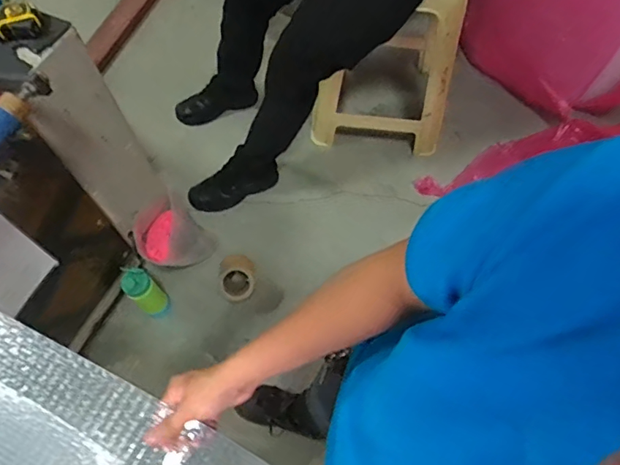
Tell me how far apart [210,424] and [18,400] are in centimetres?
19.9

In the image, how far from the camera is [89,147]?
98.5 cm

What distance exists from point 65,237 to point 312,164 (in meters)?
0.852

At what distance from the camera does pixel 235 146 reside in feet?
4.934

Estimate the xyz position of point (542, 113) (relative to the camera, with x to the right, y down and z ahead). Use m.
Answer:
(0.787, -0.401, 1.654)

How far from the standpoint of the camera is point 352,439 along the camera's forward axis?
0.395m

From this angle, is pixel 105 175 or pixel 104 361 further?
pixel 104 361

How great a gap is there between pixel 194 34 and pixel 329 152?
2.054 ft

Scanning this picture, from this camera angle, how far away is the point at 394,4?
123.3 centimetres

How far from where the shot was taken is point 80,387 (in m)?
0.522

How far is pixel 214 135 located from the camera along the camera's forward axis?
157.1 centimetres

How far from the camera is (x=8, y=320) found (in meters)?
0.537

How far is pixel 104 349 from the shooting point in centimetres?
124.3

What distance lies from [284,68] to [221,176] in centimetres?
42.4

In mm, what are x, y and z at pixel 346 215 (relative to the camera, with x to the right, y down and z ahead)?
(111, -53, 1507)

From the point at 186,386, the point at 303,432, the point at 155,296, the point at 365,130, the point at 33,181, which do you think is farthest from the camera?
the point at 365,130

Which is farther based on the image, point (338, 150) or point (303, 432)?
point (338, 150)

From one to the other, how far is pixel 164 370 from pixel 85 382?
83.2 cm

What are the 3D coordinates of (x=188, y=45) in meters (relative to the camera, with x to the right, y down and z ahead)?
(-0.413, -0.638, 1.673)

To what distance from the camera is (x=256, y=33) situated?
1533 mm

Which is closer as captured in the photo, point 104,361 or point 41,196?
point 41,196

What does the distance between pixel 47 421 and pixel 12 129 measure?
0.384 meters

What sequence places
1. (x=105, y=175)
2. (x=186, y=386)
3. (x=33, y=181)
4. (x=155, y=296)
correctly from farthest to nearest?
(x=155, y=296), (x=105, y=175), (x=33, y=181), (x=186, y=386)
